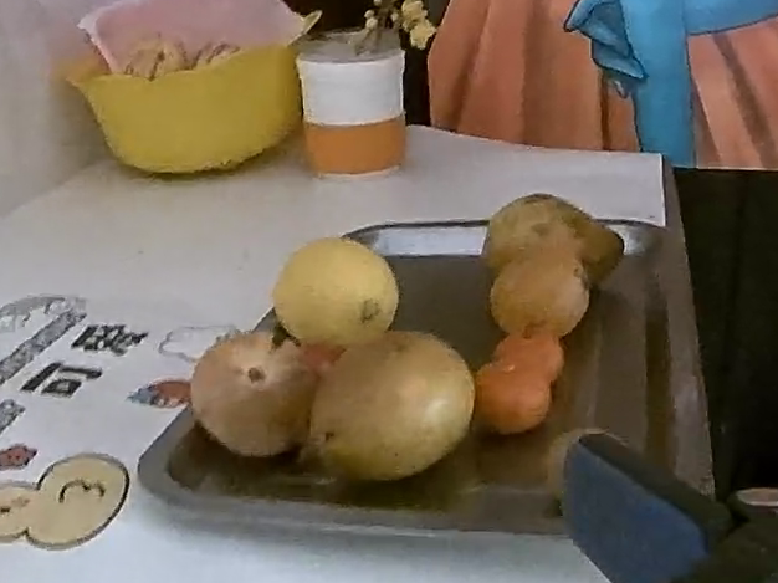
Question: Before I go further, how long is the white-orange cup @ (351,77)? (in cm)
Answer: 11.1 centimetres

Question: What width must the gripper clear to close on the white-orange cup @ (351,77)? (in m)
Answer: 0.078 metres

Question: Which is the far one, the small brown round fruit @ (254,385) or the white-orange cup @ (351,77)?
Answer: The white-orange cup

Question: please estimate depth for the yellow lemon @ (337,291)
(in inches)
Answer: 16.7 inches

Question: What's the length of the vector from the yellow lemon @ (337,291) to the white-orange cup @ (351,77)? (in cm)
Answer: 30.5 centimetres

